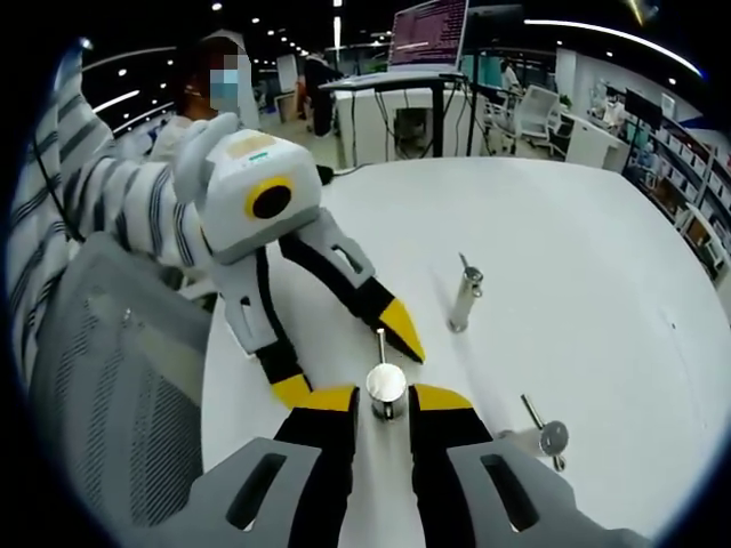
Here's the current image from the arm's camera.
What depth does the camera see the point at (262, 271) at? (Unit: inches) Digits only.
5.6

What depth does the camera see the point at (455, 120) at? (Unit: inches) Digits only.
60.3

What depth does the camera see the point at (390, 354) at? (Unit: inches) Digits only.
7.2

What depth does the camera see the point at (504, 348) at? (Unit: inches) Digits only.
6.9

